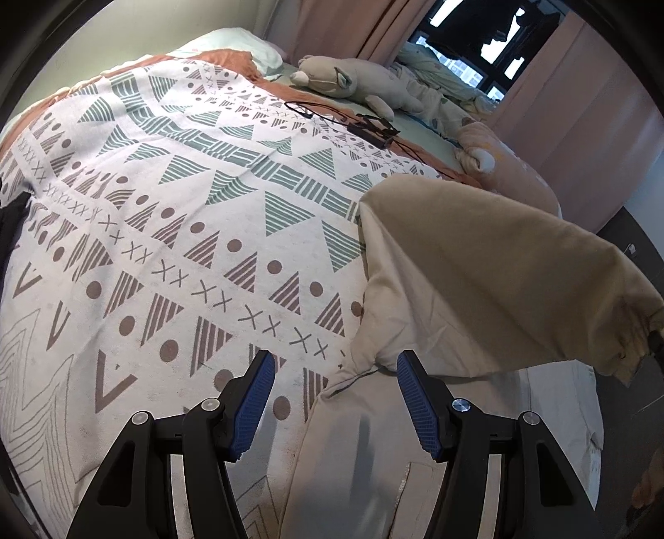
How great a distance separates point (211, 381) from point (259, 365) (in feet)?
0.281

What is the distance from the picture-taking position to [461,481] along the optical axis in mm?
42

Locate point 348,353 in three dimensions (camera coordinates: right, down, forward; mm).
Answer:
(13, 59, 215)

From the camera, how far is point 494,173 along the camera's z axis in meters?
0.728

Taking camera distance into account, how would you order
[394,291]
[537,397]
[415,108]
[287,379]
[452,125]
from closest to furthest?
[287,379]
[394,291]
[537,397]
[415,108]
[452,125]

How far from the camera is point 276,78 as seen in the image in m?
0.711

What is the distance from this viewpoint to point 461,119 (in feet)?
3.677

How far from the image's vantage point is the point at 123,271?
0.168m

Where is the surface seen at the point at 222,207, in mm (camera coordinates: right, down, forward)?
(-126, -90, 258)

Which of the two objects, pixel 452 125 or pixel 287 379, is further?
pixel 452 125

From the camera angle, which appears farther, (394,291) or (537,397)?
(537,397)

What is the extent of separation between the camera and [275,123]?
17.20 inches

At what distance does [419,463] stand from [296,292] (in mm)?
198

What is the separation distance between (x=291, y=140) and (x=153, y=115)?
11.18 inches

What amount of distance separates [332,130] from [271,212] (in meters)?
0.368

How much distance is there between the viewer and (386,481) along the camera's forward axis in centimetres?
15.6

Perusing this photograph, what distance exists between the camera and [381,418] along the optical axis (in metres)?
0.187
